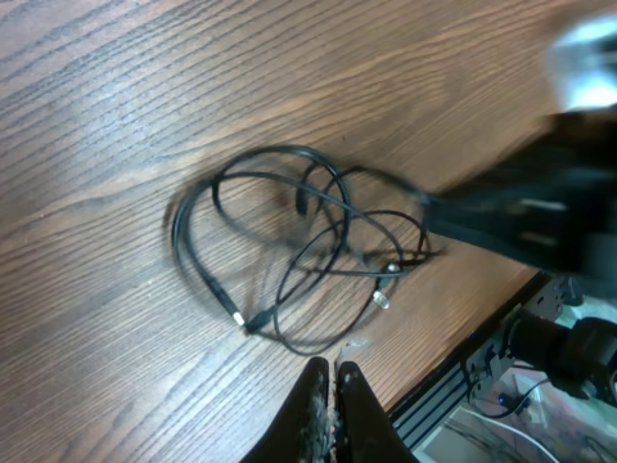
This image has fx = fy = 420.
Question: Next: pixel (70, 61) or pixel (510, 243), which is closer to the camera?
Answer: pixel (510, 243)

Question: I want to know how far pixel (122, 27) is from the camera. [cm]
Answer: 30.5

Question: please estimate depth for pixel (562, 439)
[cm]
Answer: 149.1

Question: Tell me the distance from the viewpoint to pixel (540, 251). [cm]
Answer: 21.7

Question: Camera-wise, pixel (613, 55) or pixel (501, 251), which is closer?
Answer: pixel (613, 55)

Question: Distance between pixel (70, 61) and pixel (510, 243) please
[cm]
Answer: 30.9

